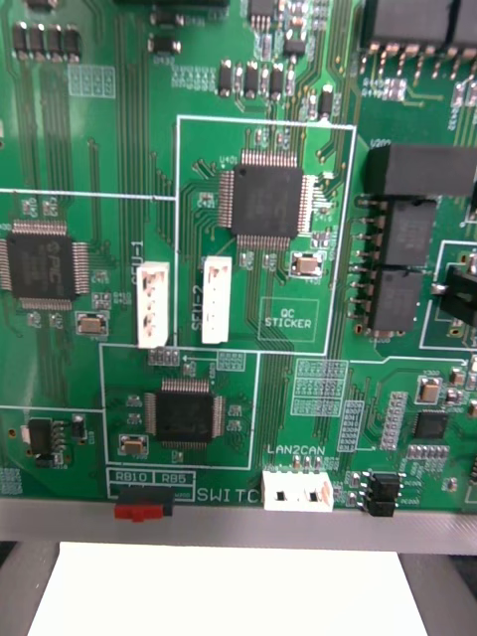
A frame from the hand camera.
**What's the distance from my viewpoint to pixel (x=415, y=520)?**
Approximately 6.5 centimeters.

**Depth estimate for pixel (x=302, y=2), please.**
Approximately 4.4 centimeters.

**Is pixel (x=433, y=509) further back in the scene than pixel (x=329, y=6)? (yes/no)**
Yes.

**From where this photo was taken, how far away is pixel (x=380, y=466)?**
Approximately 6.2 centimeters.

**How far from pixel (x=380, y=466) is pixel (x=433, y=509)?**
Approximately 1.3 centimeters.

